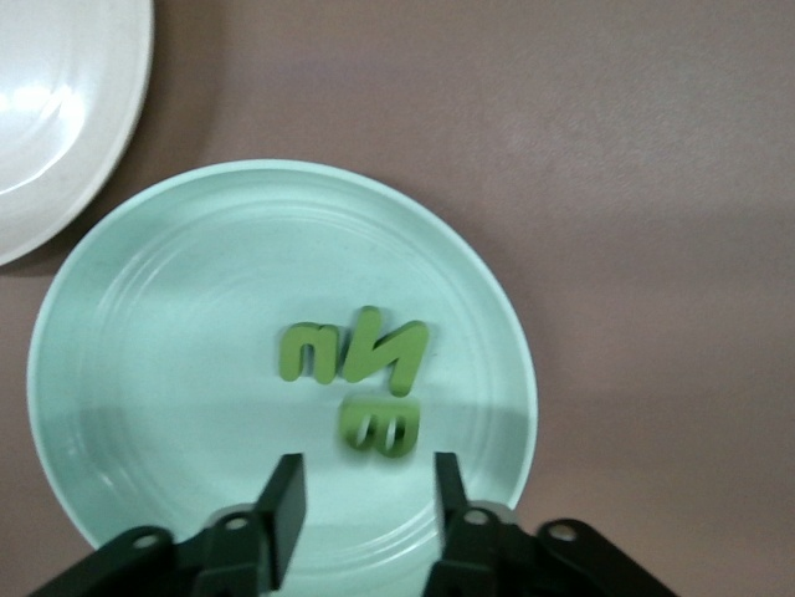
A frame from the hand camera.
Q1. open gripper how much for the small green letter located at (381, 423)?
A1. 2.2 cm

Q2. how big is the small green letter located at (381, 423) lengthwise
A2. 3.3 cm

